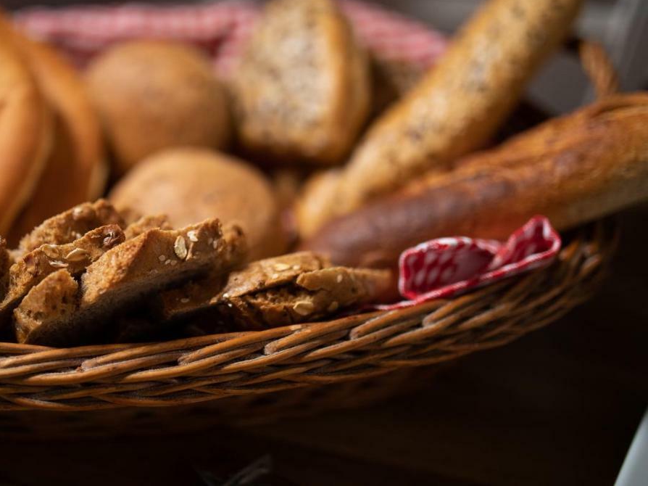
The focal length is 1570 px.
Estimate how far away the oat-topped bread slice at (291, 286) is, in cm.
65.7
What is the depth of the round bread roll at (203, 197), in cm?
76.3
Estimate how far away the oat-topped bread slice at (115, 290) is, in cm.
63.6
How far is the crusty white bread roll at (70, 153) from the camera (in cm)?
79.7
